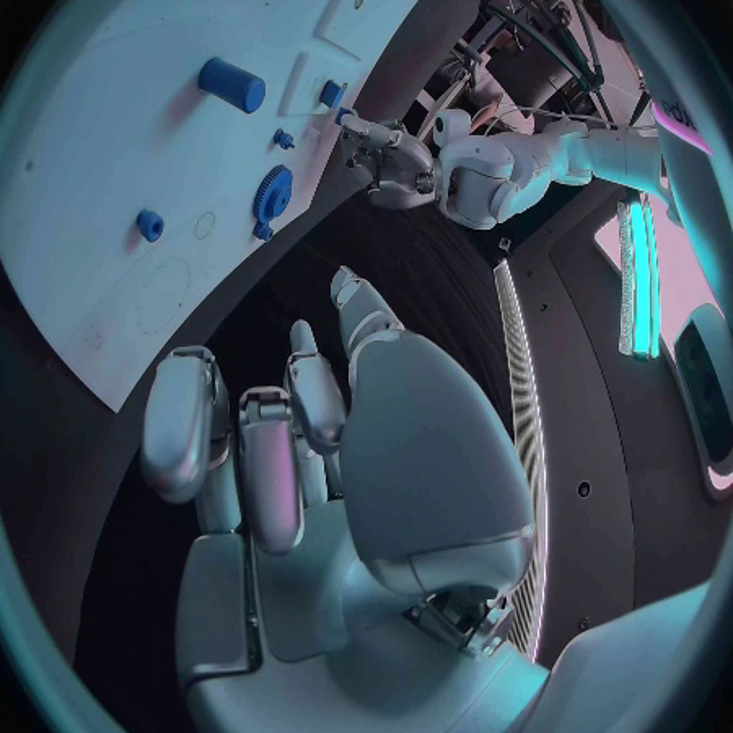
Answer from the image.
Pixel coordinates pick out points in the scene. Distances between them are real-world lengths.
distance from the spot at x=526, y=303 to the spot at x=362, y=219:
1.85 m.
camera depth of the spot at x=290, y=181:
0.22 m.
the spot at x=189, y=256–the spot at x=290, y=181 distance:
0.14 m.
the spot at x=189, y=256 depth from viewpoint:
0.15 m.
the spot at x=435, y=284 distance from the spot at x=456, y=251:
0.90 m.
